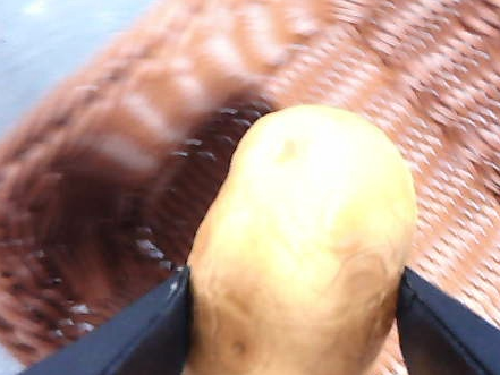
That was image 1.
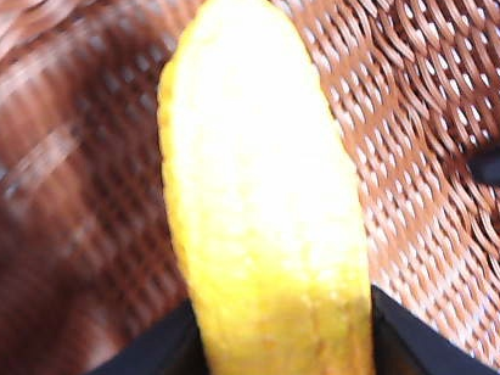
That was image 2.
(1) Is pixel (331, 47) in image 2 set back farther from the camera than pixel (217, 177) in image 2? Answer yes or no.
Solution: Yes
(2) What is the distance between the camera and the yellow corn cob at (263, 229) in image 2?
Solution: 10.7 cm
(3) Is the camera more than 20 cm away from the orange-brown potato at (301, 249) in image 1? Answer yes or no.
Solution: No
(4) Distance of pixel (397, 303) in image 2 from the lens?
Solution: 12.0 cm
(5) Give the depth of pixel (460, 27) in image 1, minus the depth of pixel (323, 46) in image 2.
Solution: 6.5 cm
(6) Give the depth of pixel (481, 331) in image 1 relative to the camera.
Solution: 9.8 cm
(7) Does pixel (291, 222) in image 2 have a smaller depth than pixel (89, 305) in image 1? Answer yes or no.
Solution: Yes
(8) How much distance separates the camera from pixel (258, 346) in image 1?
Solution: 11.4 cm
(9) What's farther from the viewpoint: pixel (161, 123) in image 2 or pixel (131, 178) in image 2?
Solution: Pixel (131, 178) in image 2
